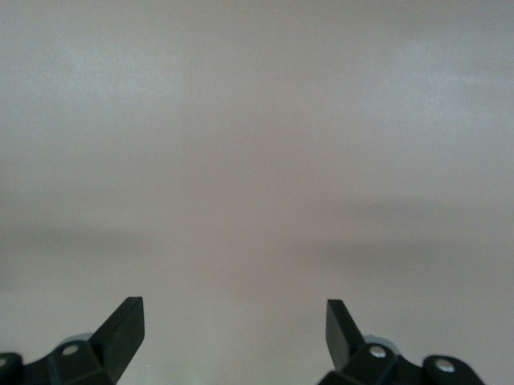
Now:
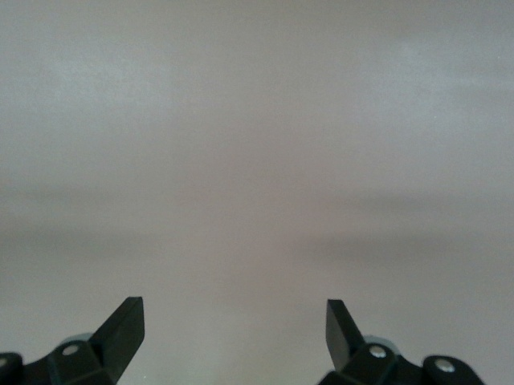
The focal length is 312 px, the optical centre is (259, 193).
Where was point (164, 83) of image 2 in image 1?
[176, 73]
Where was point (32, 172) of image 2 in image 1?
[43, 159]
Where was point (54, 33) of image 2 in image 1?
[69, 22]
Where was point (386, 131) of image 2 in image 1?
[393, 127]
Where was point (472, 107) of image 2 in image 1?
[477, 105]
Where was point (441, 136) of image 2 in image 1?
[446, 133]
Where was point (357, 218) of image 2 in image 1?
[362, 212]
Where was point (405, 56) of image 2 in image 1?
[412, 53]
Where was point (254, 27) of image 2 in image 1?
[266, 21]
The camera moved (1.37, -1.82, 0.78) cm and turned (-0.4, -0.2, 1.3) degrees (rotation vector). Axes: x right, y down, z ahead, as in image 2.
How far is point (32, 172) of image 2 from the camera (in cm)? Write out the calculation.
In image 1: (43, 159)
Lens distortion: small
Without the rotation = (43, 159) rotated by (0.4, 0.2, -1.3) degrees = (44, 162)
Shift in x = 44 - 32 = 12 px
Pixels from centre = 44 - 259 = -215 px
Depth = (focal length × move right - pixels from centre × move ahead) / shift = (312 × 1.37 - (-215) × 0.78) / 12 = (427.44 - (-167.7)) / 12 = 595.14 / 12 = 49.6 cm
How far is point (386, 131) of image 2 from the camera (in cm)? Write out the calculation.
In image 1: (393, 127)
Lens distortion: small
Without the rotation = (393, 127) rotated by (0.4, 0.2, -1.3) degrees = (393, 122)
Shift in y = 122 - 131 = -9 px, too small to triangulate
Depth ≈ 49.4 cm
